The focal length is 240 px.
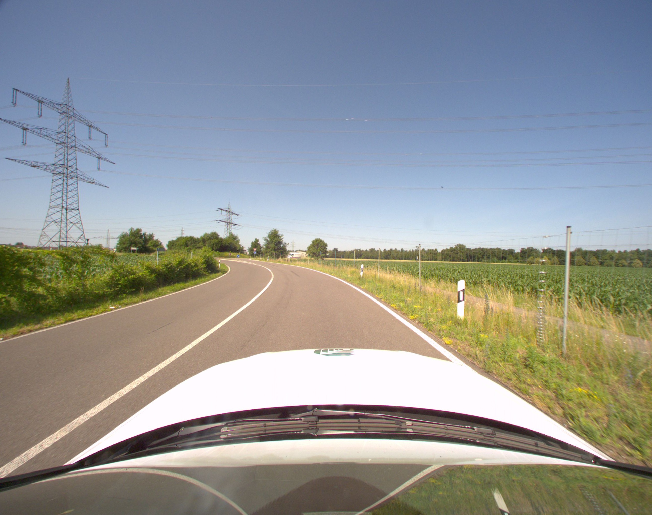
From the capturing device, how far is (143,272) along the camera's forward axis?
1242cm

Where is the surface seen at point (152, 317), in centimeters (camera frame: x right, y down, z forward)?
(-501, 169, 685)

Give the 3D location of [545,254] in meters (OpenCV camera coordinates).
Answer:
(3.58, -0.02, 4.06)

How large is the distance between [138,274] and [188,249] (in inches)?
2457

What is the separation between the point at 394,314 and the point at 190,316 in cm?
547

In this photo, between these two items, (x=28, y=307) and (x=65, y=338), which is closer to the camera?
(x=65, y=338)

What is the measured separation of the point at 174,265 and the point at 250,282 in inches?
188

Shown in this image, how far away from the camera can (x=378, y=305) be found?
24.7ft

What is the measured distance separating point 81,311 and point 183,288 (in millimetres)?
5663

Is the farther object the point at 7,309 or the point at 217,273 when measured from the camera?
the point at 217,273

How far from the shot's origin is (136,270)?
1169 cm

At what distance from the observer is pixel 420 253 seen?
348 inches

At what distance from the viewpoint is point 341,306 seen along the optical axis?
7.52 metres

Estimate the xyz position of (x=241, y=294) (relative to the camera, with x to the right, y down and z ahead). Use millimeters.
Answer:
(-3842, 1632, 10538)

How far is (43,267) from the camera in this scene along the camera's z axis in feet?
24.4

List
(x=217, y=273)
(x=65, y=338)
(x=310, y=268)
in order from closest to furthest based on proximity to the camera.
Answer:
(x=65, y=338)
(x=217, y=273)
(x=310, y=268)

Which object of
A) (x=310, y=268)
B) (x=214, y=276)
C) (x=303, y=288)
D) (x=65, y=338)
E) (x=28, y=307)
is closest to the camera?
(x=65, y=338)

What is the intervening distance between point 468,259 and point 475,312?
134cm

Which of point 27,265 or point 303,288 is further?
point 303,288

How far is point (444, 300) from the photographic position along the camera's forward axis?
6.90 metres

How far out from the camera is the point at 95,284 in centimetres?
931

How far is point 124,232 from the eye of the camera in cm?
7864

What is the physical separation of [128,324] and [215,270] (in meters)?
19.1
